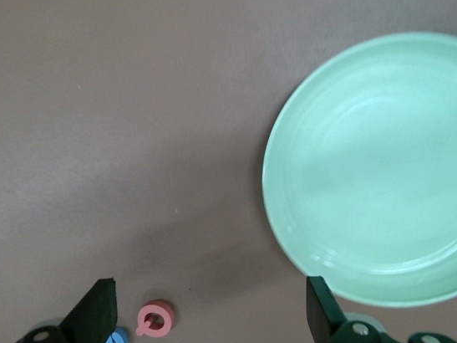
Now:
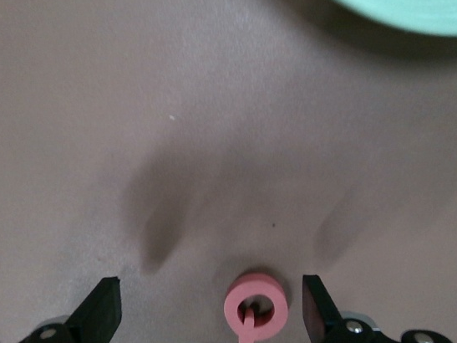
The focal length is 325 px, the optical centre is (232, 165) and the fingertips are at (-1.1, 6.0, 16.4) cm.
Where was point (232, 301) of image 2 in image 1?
[146, 309]
